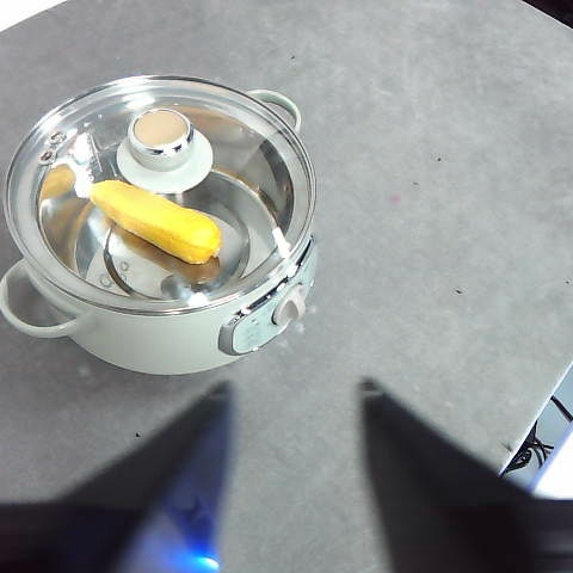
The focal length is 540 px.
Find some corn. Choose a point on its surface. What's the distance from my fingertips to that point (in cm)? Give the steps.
Where the fingertips would meet: pixel (295, 396), depth ≈ 13.3 cm
Corn: pixel (182, 232), depth ≈ 46.8 cm
Forward = object depth - fingertip depth = 46.8 - 13.3 = 33.5 cm
Right of the fingertips ≈ -9.8 cm
Down from the fingertips ≈ -7.4 cm
Straight-line distance = √(forward² + right² + down²) = √(33.5² + (-9.8)² + (-7.4)²) = 35.7 cm
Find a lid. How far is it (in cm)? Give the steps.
Location: (195, 142)
Edge pixels: (5, 195), (313, 195)
Apparent size = 313 - 5 = 308 px
Actual size ≈ 23.8 cm
Distance = focal length × actual size / apparent size = 540 × 23.8 / 308 = 41.7 cm
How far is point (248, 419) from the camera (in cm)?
48.4
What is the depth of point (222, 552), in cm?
43.0
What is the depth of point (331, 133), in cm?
67.0
